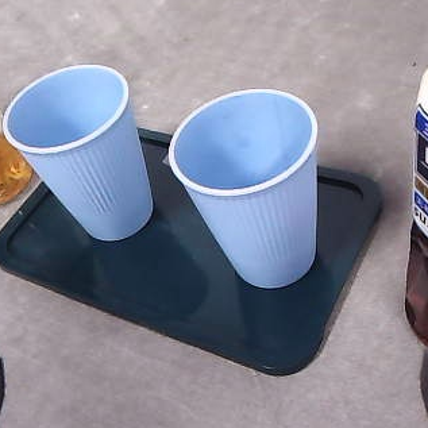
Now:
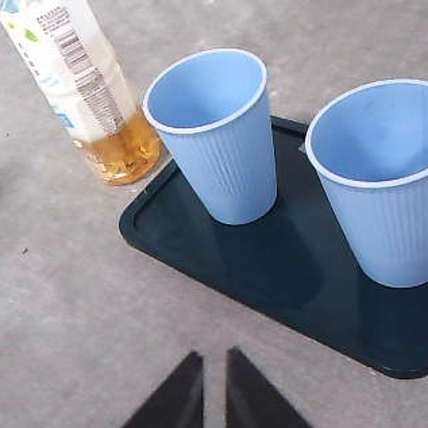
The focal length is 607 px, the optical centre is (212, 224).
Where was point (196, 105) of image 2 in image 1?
[59, 124]
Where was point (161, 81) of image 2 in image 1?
[20, 101]
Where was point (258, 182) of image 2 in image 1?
[132, 197]
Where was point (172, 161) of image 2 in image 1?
[42, 181]
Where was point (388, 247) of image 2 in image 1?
[257, 251]
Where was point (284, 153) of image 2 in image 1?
[158, 165]
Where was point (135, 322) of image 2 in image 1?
[15, 350]
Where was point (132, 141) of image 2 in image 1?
[1, 161]
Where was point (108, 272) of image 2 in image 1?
out of view
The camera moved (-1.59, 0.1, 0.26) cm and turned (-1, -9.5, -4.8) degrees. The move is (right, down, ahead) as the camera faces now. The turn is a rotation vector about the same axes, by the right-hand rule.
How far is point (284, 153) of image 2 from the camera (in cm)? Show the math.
Same point in image 1: (158, 165)
Lens distortion: small
Corrected for the turn = (158, 165) rotated by (1, 9.5, 4.8) degrees = (264, 154)
Parallax in x = 264 - 284 = -20 px
Pixels from centre = 264 - 212 = 52 px
Depth = (focal length * move right - pixels from centre * move ahead) / parallax = (607 * (-1.59) - 52 * 0.26) / (-20) = (-965.13 - 13.52) / (-20) = -978.65 / (-20) = 48.9 cm
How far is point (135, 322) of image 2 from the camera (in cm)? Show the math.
Same point in image 1: (15, 350)
Lens distortion: small
Corrected for the turn = (15, 350) rotated by (1, 9.5, 4.8) degrees = (113, 322)
Parallax in x = 113 - 135 = -22 px
Pixels from centre = 113 - 212 = -99 px
Depth = (focal length * move right - pixels from centre * move ahead) / parallax = (607 * (-1.59) - (-99) * 0.26) / (-22) = (-965.13 - (-25.74)) / (-22) = -939.39 / (-22) = 42.7 cm
